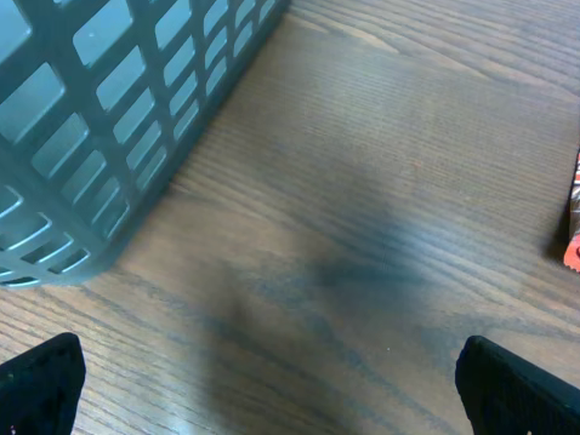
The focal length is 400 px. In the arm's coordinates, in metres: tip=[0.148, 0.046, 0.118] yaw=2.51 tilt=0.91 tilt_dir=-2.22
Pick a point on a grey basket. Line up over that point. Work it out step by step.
Grey basket: pixel (100, 113)
Going straight down, the gripper lands at: (260, 386)
Offset right in the image ≈ -0.061 m
Offset up in the image ≈ 0.085 m
Image right, in the arm's axes = (cos(yaw), sin(yaw)) = (cos(2.51), sin(2.51)) = (-0.807, 0.590)
Image up, in the arm's axes = (-sin(yaw), cos(yaw)) = (-0.590, -0.807)
Move = offset right * image right + offset up * image up = -0.061 * (-0.807, 0.590) + 0.085 * (-0.590, -0.807) = (-0.001, -0.105) m
Goal = tip + move = (0.148, 0.046) + (-0.001, -0.105) = (0.147, -0.059) m
Distance to move = sqrt((-0.001)^2 + (-0.105)^2) = 0.105 m
Lined up already (within 0.02 m)? 0.105 >= 0.02, so no
